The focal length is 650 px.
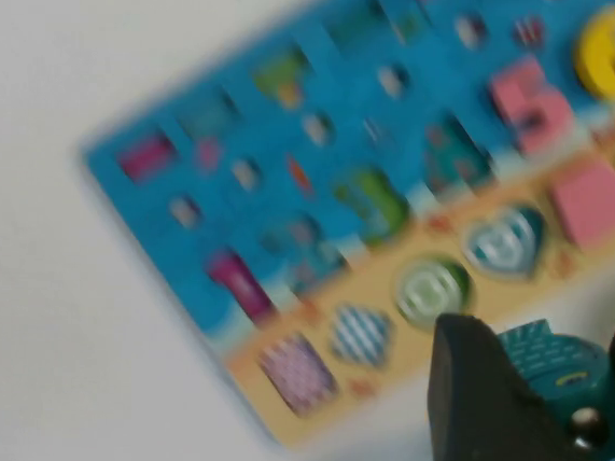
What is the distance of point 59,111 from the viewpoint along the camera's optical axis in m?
0.31

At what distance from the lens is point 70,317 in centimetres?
31.1

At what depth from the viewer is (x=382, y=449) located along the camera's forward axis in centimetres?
30.4

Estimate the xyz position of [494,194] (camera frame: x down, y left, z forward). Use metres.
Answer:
(-0.016, -0.084, 0.295)

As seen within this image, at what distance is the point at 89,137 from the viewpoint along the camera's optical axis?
309mm

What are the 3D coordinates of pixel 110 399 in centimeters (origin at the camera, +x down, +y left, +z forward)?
(7.9, 9.3, 31.0)

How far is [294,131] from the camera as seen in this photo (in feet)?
0.98

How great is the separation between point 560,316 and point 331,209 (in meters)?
0.11

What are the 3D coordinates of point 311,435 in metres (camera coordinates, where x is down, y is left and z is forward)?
(0.095, -0.002, 0.304)

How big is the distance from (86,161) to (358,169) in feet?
0.41

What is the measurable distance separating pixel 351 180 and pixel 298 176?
0.02 meters

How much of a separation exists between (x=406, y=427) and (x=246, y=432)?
0.07 meters

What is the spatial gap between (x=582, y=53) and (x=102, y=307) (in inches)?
9.59

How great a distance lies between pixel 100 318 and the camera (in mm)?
310

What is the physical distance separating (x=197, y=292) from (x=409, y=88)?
13.4cm

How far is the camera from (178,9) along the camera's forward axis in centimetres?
30.8

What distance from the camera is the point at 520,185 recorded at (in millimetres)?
294

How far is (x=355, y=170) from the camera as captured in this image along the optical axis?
0.30m
